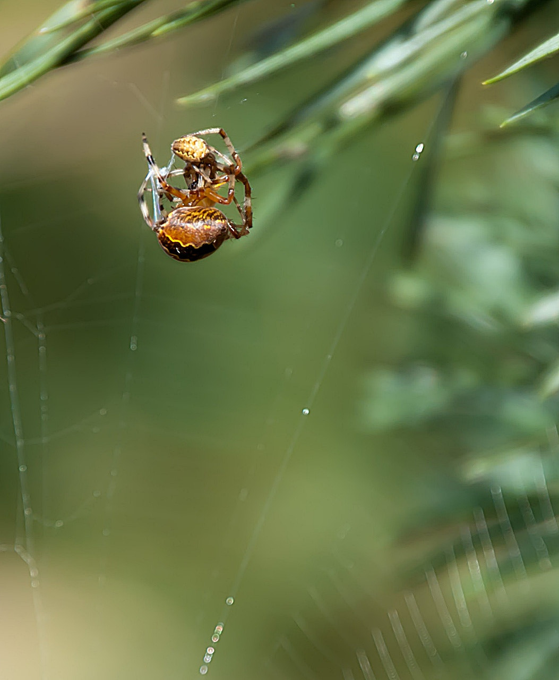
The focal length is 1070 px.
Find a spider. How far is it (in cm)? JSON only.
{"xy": [197, 197], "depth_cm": 11.7}
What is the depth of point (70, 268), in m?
0.175
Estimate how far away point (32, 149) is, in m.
0.174
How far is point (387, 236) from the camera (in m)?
0.157
